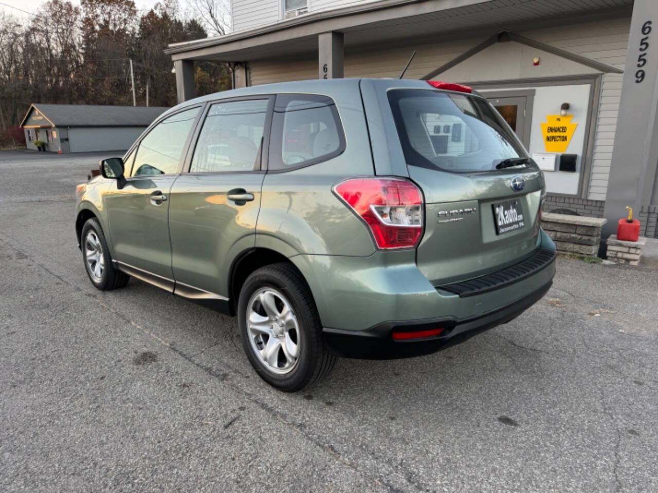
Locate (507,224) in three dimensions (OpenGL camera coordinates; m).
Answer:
(1.04, 0.13, -2.85)

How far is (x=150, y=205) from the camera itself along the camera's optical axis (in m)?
3.88

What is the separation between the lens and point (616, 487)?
7.14 ft

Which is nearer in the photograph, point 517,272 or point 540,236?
point 517,272

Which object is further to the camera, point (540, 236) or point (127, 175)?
point (127, 175)

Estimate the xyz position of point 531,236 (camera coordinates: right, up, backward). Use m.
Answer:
(1.31, 0.06, -3.15)

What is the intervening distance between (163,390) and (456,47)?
861cm

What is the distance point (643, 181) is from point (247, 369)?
585 centimetres

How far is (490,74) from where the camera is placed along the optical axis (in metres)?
9.02

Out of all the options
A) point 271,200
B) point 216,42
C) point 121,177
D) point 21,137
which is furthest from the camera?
point 21,137

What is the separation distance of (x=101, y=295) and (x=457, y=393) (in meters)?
3.60

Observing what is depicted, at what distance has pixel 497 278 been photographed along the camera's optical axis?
272 centimetres

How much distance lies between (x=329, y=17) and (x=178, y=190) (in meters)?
6.60

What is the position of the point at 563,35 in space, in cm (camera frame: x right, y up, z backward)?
(389, 350, -806)

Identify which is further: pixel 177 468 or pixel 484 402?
pixel 484 402

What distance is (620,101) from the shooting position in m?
6.03

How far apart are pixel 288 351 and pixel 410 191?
3.99 ft

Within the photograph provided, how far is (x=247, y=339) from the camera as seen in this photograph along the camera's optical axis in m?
3.15

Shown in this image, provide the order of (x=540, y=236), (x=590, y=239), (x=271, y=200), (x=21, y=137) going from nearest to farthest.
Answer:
1. (x=271, y=200)
2. (x=540, y=236)
3. (x=590, y=239)
4. (x=21, y=137)

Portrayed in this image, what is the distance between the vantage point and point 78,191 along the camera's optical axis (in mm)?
5137

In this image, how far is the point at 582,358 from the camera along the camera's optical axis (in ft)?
11.4

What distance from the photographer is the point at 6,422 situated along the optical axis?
107 inches

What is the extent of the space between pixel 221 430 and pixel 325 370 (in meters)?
0.65
